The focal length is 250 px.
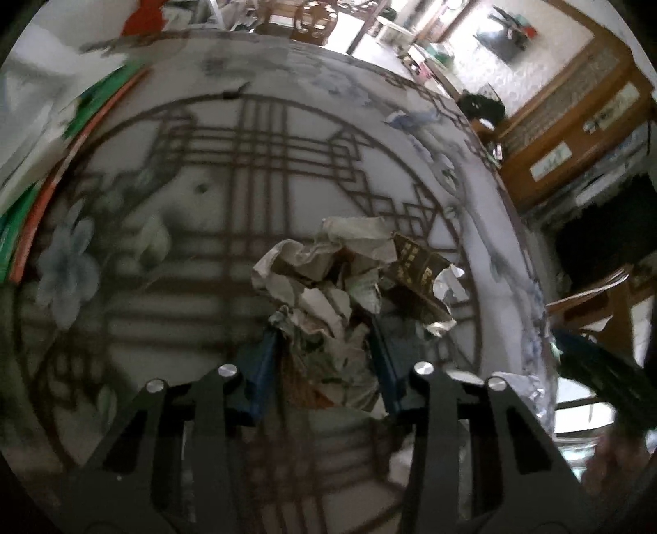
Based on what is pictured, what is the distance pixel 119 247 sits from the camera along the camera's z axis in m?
0.127

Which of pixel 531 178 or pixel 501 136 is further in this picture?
pixel 501 136

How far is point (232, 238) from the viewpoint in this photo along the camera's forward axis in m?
0.162

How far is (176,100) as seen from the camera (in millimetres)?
188

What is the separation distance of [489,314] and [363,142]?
237 millimetres

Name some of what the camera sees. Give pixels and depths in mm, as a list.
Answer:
- round patterned table (205, 173): 172 mm
- dark torn wrapper (418, 275): 179 mm
- crumpled paper wad (328, 304): 100 mm

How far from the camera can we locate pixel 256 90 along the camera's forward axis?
232mm

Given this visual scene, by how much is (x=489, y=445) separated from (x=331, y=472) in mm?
128

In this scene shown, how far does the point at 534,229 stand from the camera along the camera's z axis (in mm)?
2074

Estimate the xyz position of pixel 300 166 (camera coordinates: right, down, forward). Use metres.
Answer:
(-0.023, -0.079, 0.208)

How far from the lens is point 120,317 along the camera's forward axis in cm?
11.4

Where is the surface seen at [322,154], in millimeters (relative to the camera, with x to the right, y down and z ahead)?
(-4, -98, 225)

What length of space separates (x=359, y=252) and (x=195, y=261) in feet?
0.349

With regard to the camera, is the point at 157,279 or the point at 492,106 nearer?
the point at 157,279

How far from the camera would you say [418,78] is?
2437 mm

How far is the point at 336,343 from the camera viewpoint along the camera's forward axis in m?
0.092

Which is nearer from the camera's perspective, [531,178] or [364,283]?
[364,283]

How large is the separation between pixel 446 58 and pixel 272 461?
3858 millimetres
